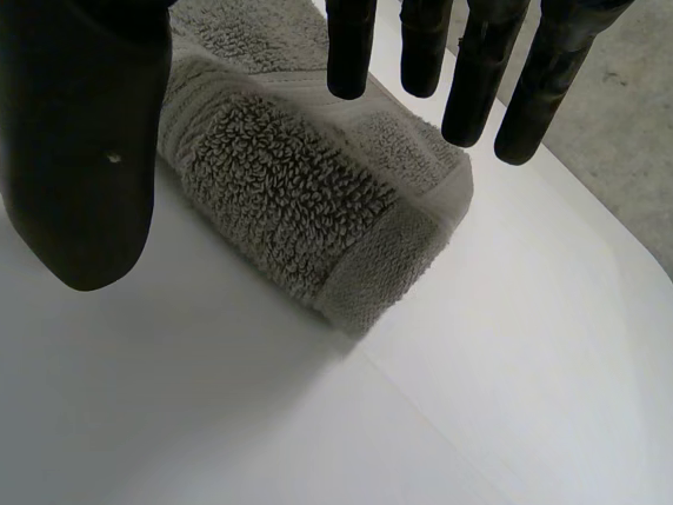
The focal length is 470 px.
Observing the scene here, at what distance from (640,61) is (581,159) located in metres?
0.12

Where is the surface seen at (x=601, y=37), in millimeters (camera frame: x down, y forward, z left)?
(-251, 527, -309)

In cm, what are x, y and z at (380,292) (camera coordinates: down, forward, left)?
(1.0, 12.3, -1.2)

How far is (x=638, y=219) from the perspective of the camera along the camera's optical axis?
1.931 feet

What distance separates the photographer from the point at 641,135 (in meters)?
0.55

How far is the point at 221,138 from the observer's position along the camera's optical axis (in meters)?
0.12

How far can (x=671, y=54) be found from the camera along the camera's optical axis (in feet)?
1.67

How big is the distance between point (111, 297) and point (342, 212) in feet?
0.19

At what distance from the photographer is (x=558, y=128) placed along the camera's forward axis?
1.921 feet

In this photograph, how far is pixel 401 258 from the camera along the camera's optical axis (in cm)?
12.0

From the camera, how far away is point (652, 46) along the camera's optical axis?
0.51 meters

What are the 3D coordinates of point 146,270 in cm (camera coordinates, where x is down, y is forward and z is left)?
(0.4, 11.8, 4.8)

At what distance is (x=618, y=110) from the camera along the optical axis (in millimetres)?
550

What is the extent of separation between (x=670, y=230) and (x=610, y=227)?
0.12 meters

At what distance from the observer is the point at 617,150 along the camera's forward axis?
1.861 feet

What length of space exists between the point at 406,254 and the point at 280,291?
0.131 ft
